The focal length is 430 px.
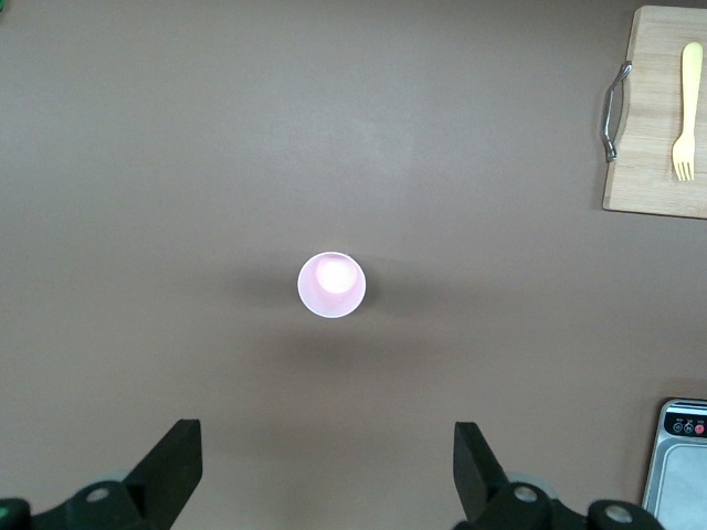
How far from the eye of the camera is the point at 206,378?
1.937 feet

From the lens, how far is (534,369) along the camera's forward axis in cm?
58.4

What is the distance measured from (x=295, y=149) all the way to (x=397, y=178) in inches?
5.23

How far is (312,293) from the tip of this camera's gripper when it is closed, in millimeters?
365

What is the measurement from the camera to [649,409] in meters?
0.593

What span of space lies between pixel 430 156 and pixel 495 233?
13.0 cm

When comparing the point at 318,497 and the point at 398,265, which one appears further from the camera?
the point at 318,497

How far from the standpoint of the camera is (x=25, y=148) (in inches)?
21.26

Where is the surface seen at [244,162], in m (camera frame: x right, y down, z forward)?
(-0.142, -0.135, 0.541)

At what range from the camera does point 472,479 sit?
0.412 ft

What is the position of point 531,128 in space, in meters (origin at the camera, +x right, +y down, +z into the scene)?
(0.218, -0.176, 0.531)

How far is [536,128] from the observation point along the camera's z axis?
53.1 centimetres

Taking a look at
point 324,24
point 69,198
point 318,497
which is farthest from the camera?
point 318,497

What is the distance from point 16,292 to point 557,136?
73.8 cm

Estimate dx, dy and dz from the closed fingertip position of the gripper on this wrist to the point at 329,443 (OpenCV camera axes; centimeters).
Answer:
(-2.8, 18.4, 44.1)

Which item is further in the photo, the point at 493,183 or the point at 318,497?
the point at 318,497

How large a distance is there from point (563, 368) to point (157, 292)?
1.841ft

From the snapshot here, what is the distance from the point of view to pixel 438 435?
0.602 m

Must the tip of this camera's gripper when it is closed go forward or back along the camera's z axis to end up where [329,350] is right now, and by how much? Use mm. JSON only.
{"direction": "forward", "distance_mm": 418}

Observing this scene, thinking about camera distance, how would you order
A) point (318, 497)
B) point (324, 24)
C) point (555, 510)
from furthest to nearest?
point (318, 497) → point (324, 24) → point (555, 510)

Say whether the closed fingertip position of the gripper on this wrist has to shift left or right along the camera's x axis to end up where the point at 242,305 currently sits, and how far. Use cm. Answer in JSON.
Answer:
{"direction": "left", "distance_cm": 14.3}

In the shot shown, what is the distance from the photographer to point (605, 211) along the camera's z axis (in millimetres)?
547

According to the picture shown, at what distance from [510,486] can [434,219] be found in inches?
18.27

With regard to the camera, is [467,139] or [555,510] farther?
[467,139]

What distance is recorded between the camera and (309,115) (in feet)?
1.740

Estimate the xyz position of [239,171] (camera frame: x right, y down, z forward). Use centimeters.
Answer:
(-15.0, -12.5, 54.3)

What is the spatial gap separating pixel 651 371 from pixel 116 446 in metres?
0.760
